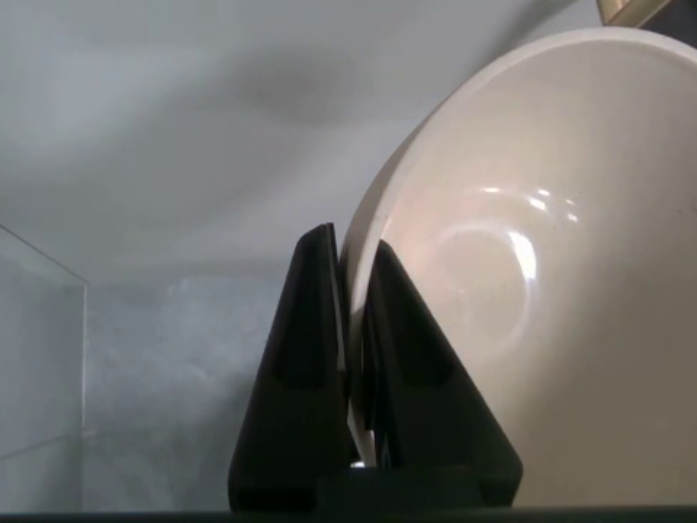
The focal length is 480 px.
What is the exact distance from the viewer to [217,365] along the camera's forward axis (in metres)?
0.781

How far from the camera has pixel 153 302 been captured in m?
0.762

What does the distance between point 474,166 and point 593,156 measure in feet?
0.131

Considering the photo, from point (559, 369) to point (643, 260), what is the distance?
0.047m

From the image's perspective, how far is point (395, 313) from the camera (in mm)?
88

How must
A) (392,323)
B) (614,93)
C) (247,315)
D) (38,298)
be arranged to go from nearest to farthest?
(392,323) < (614,93) < (38,298) < (247,315)

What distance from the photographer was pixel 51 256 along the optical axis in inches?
20.67

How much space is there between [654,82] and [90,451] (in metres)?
0.818

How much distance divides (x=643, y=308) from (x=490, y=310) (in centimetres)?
5.2

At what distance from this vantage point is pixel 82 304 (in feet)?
2.323

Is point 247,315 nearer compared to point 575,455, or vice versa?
point 575,455

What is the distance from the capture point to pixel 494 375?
0.170 metres

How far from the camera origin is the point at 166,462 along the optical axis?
0.733m

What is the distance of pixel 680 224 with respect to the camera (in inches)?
6.34

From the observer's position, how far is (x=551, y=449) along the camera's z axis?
164 millimetres

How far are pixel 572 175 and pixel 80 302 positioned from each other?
73.4 cm

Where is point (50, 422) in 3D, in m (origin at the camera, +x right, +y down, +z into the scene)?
(-0.383, 0.206, 0.573)

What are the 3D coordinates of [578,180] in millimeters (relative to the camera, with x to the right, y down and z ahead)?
(76, -27, 164)

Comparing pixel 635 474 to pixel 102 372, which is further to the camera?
pixel 102 372

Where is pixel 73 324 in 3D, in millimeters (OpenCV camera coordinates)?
(-409, 94, 670)

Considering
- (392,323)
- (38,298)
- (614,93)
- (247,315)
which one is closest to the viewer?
(392,323)

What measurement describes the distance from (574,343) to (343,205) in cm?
32.4

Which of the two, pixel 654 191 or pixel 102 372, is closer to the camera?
pixel 654 191
